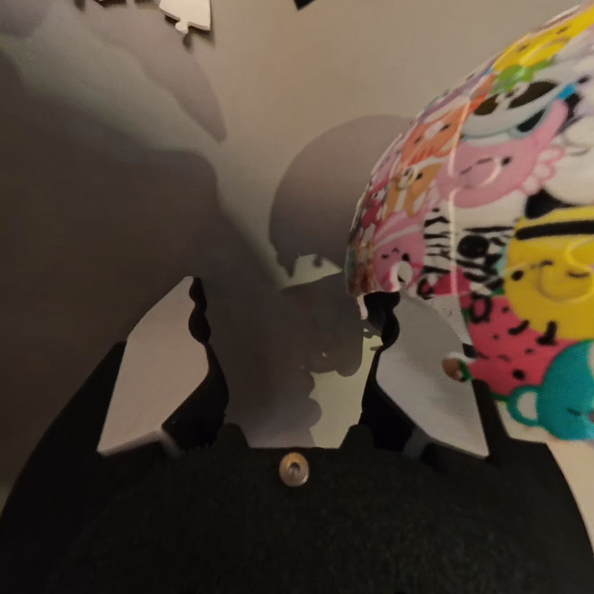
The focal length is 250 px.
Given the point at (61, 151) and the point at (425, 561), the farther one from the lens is the point at (61, 151).
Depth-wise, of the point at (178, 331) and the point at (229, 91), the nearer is the point at (178, 331).
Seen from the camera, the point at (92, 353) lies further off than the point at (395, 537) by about 10.4 centimeters.
